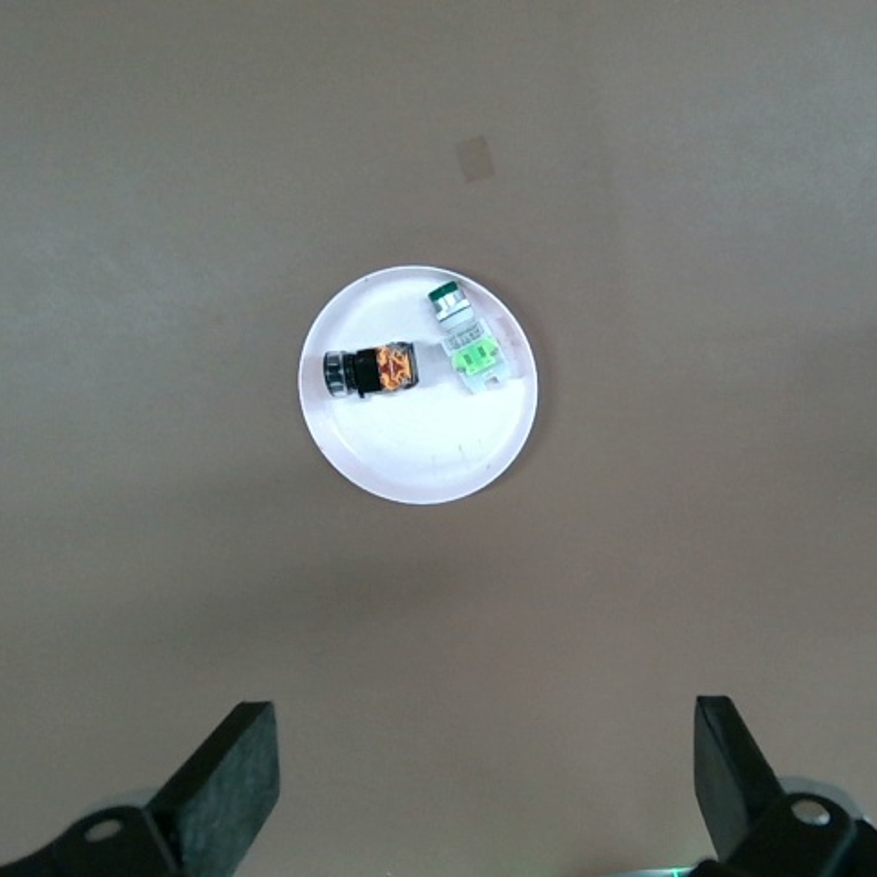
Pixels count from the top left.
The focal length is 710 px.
Which way, and how far, should the hand shift sideways to be centered on the white plate at (x=430, y=443)?
=> Left by 2.9 inches
Tool tip moves 30 inches along its heading. Still short of the white plate at (x=430, y=443) afterwards?
=> No
To aim the TCP right at the white plate at (x=430, y=443), is that up or down in the image?
=> Up
